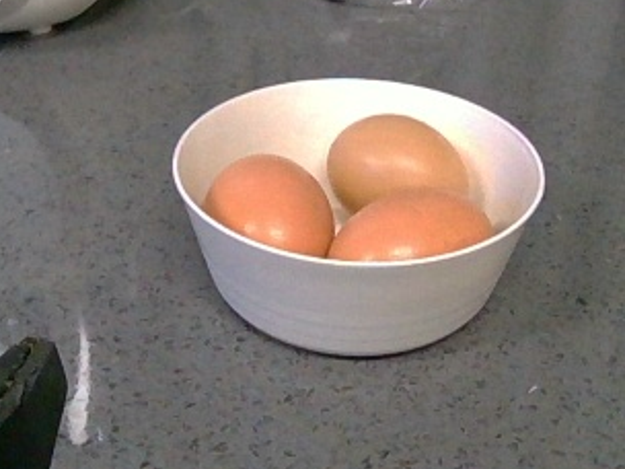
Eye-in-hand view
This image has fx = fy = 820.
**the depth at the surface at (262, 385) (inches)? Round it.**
10 inches

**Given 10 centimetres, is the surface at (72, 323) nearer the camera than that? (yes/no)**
No

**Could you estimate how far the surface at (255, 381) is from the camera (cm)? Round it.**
25 centimetres

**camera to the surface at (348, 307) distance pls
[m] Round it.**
0.23 metres

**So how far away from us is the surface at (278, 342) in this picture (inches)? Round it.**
10 inches

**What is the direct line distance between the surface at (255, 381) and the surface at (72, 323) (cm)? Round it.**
7 centimetres

